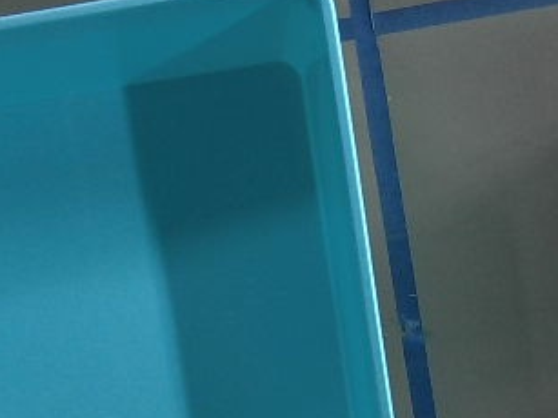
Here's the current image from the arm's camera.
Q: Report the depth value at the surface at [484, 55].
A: About 38 centimeters
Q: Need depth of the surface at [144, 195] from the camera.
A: About 38 centimeters
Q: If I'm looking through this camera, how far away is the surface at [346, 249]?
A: About 32 centimeters
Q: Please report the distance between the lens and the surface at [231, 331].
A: About 38 centimeters
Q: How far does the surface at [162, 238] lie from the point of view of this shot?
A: About 38 centimeters
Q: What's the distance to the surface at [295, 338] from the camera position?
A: About 38 centimeters
